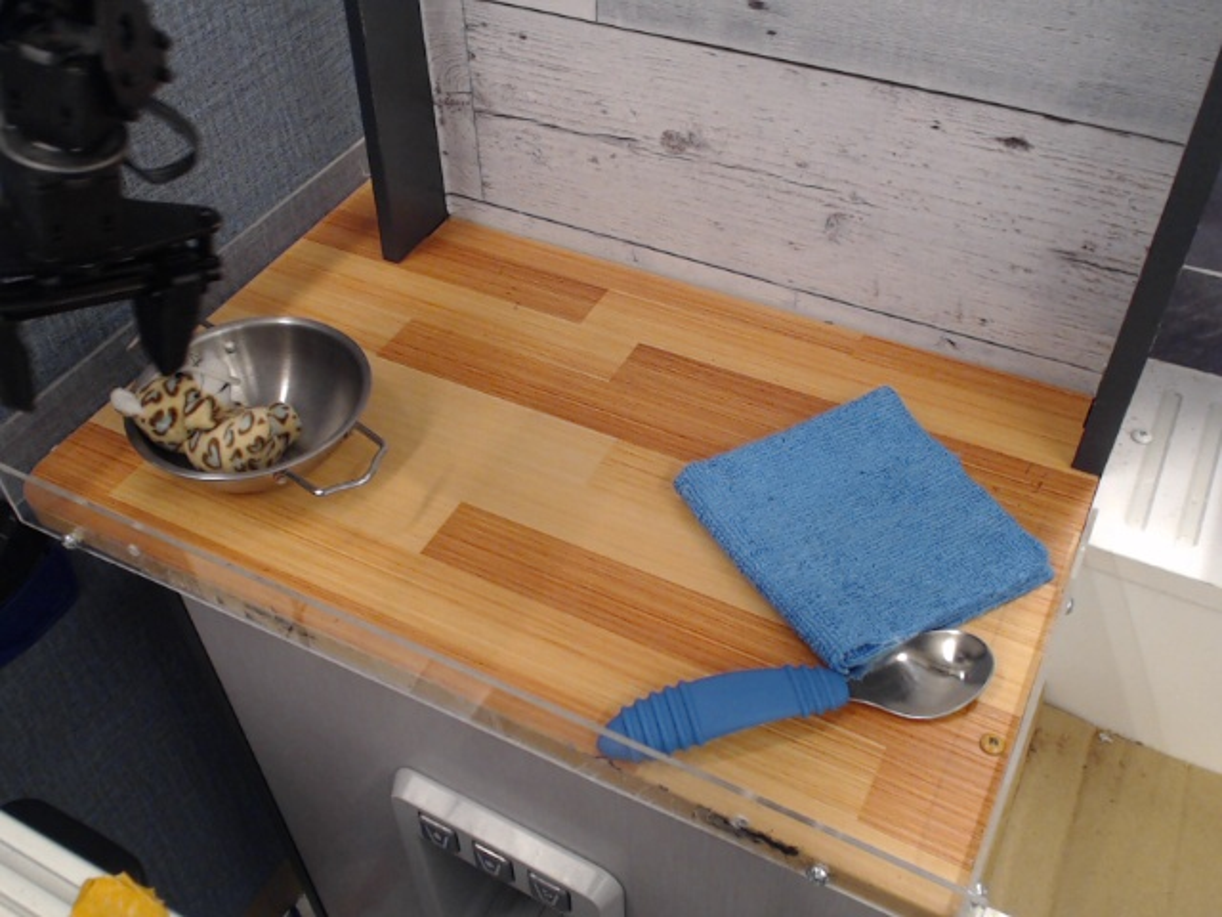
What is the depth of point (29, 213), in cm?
38.1
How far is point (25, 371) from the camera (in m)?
0.41
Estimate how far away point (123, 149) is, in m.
0.37
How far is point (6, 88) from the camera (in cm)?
35.1
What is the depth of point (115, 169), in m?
0.37
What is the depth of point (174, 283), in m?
0.43
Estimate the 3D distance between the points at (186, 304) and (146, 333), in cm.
3.8
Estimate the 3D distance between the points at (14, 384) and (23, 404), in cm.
1.2
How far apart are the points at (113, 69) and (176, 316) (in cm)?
11.2
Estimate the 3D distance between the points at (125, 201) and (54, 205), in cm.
4.8
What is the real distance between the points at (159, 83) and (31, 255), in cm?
7.4
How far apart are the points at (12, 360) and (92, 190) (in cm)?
7.2
